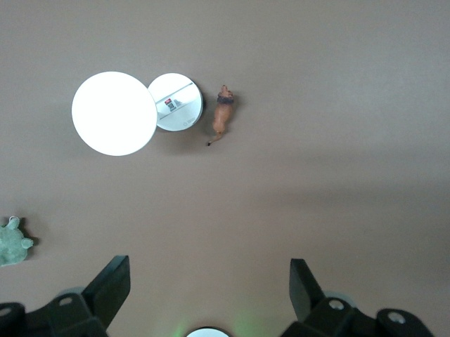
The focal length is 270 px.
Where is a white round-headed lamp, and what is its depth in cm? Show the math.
Location: (113, 105)
Endpoints: (72, 113), (156, 113)
Apparent size = 156 - 72 = 84 px
Real size ≈ 11.5 cm
Distance from the camera = focal length · real size / apparent size = 270 · 11.5 / 84 = 37.0 cm
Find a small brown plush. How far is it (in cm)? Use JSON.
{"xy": [223, 109], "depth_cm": 54.0}
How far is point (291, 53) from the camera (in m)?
0.575
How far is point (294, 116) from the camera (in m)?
0.600
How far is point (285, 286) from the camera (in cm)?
67.4
